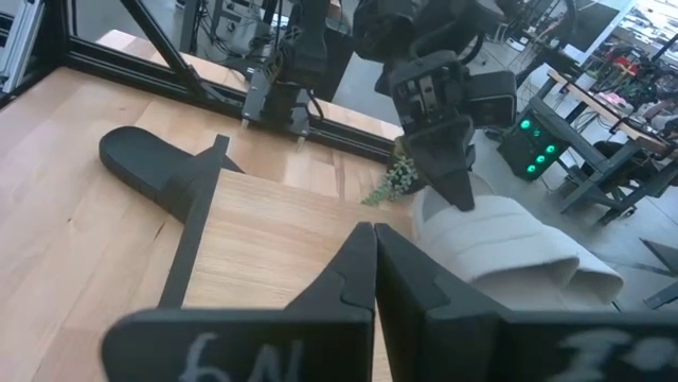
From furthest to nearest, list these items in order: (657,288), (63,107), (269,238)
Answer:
1. (657,288)
2. (63,107)
3. (269,238)

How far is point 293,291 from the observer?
23.8 centimetres

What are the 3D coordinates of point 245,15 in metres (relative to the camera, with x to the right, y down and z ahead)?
(-0.761, -1.431, 2.813)

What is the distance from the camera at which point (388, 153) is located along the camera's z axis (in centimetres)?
72.1

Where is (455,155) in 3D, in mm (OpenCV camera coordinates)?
(105, -30, 307)

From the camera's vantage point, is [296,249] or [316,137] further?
[316,137]

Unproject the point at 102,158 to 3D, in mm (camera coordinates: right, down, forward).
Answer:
(-290, -38, 419)

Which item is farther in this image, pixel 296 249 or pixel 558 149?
pixel 558 149

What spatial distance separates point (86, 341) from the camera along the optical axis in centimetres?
29.1

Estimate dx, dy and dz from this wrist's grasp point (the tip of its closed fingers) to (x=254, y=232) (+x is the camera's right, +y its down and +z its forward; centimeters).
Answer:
(-7.3, 1.4, 15.2)

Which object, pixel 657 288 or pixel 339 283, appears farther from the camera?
pixel 657 288

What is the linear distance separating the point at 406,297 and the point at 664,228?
5360mm

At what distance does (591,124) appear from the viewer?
11.453 feet

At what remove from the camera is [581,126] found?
138.71 inches

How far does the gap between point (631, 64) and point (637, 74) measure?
4.94 inches

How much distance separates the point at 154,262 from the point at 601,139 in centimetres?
400.0

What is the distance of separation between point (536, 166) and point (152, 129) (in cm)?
359.5

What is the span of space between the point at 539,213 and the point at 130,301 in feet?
10.732

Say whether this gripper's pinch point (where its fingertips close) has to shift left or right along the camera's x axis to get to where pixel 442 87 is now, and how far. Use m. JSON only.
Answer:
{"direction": "right", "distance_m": 0.077}

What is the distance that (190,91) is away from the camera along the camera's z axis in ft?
1.926

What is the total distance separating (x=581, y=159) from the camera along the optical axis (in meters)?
3.352

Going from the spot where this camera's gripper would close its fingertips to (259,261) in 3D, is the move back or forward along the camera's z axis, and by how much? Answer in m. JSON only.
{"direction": "forward", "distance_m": 0.135}

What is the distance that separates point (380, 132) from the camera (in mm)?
805

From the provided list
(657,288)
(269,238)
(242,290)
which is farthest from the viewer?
(657,288)

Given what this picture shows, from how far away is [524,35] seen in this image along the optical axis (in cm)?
411.1

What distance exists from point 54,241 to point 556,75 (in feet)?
14.111

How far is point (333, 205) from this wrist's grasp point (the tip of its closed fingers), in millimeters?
213
